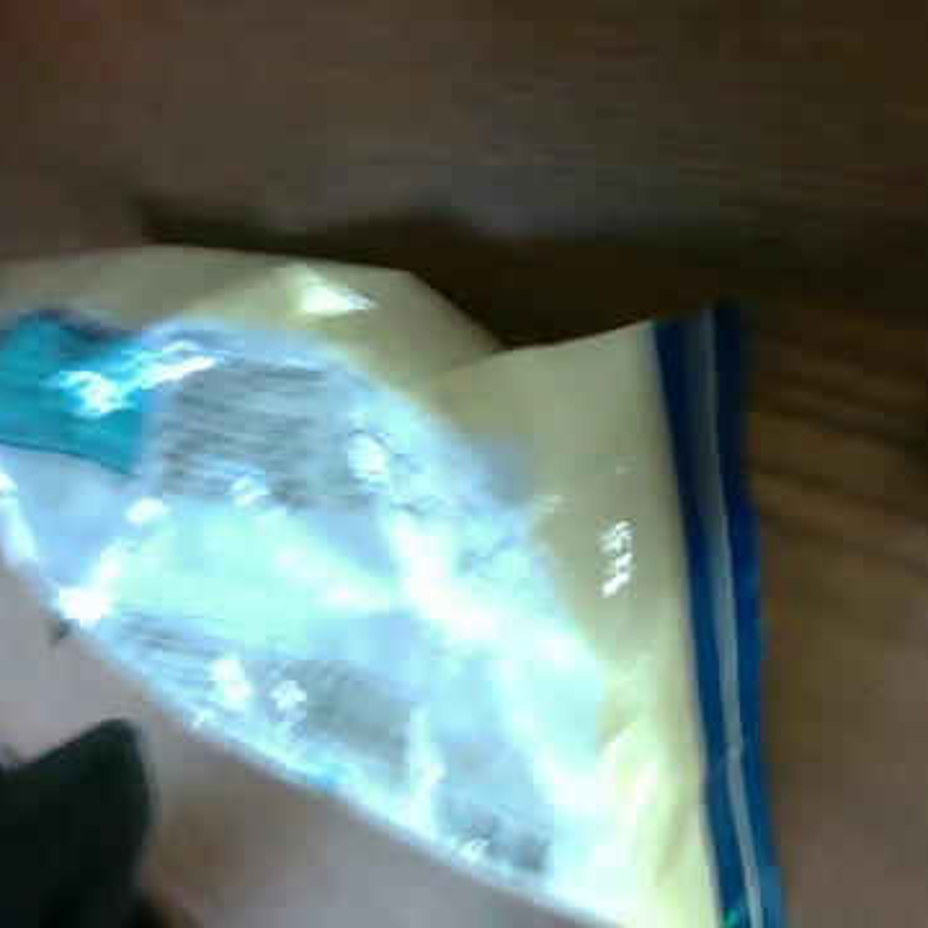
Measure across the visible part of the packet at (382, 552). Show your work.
True size ≈ 10.9 cm
Edges: (352, 805), (415, 283)
Size in the image = √((415 − 352)² + (805 − 283)²) = 526 px
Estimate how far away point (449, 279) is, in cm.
16.4
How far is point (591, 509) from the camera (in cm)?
11.8
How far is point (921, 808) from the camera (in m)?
0.14
